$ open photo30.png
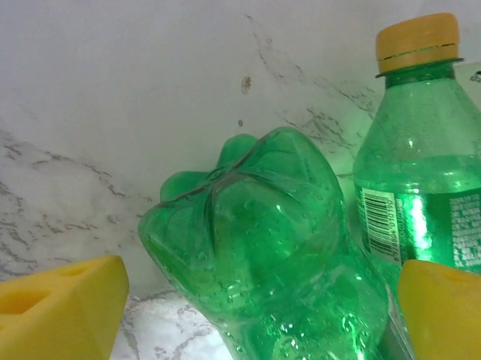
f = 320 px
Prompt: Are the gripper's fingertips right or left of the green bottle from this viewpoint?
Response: left

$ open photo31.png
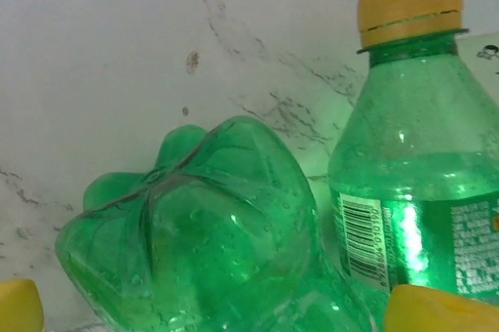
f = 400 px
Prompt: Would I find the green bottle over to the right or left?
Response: right

